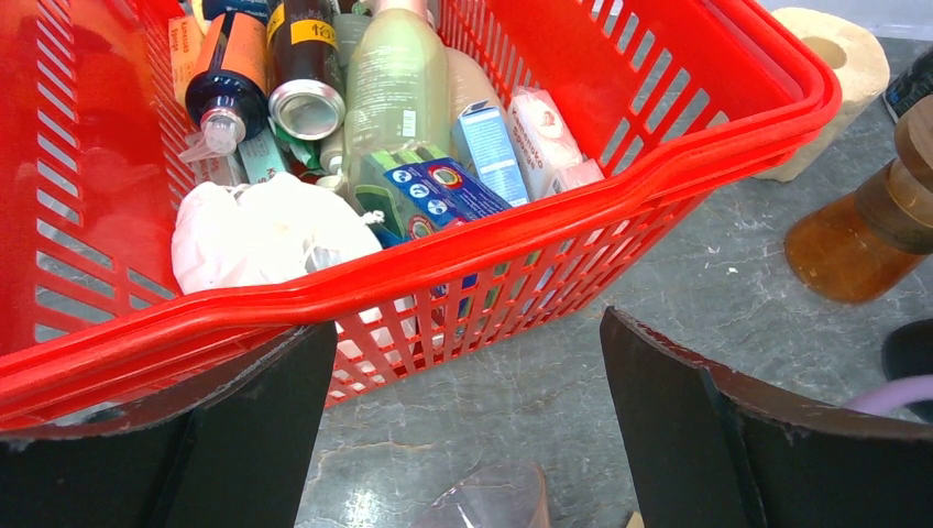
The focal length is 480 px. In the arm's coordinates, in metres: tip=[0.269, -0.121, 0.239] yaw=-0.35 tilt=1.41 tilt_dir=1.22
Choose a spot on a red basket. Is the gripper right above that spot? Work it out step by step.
Red basket: pixel (91, 263)
Going straight down, the gripper lands at: (457, 447)
Gap right in the image ≈ -0.167 m
Gap up in the image ≈ 0.047 m
Image right, in the arm's axes = (cos(yaw), sin(yaw)) = (cos(-0.35), sin(-0.35)) = (0.939, -0.343)
Image up, in the arm's axes = (-sin(yaw), cos(yaw)) = (0.343, 0.939)
Move = gap right × image right + gap up × image up = -0.167 × (0.939, -0.343) + 0.047 × (0.343, 0.939) = (-0.141, 0.101) m
Goal = tip + move = (0.269, -0.121) + (-0.141, 0.101) = (0.128, -0.020) m
Length of the move = √((-0.141)² + 0.101²) = 0.173 m
Lined up (within 0.02 m)? 0.173 ≥ 0.02, so no
